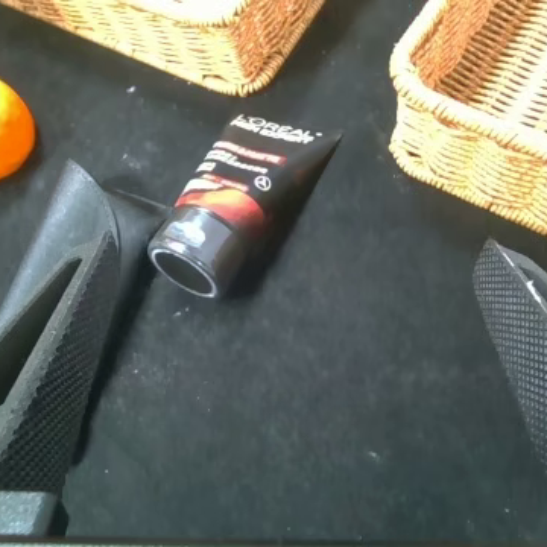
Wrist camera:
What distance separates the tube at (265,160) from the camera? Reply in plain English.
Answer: Maybe 28.5 cm.
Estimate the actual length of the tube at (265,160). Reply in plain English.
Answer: It's 12.2 cm long.
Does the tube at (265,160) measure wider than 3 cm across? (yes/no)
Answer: Yes.
